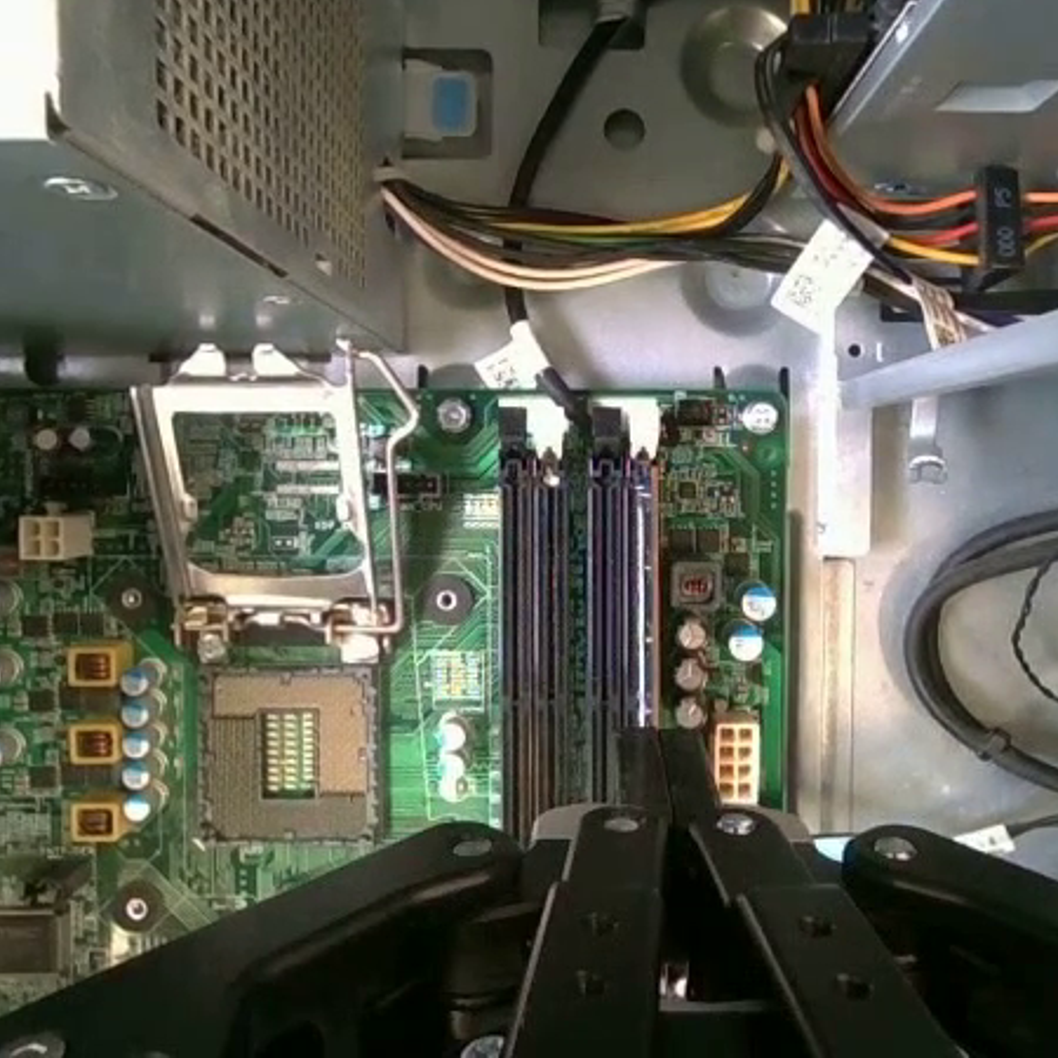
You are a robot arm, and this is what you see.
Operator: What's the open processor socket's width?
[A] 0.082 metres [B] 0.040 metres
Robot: [B]
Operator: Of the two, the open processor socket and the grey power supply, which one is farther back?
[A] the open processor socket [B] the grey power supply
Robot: [A]
